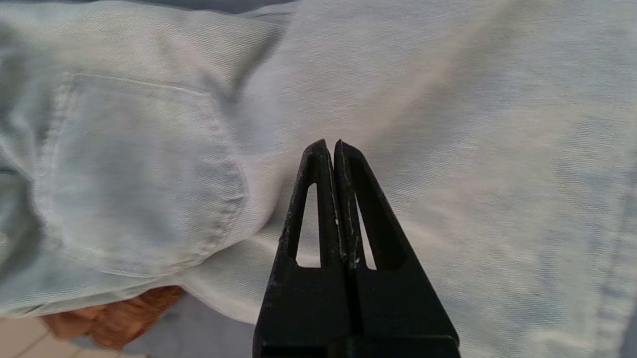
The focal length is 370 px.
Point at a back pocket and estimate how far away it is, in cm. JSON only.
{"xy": [141, 185], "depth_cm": 23.8}
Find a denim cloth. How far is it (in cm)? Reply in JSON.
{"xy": [199, 90], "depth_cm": 22.5}
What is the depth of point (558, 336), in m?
0.214
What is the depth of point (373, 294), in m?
0.075
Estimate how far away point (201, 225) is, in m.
0.224
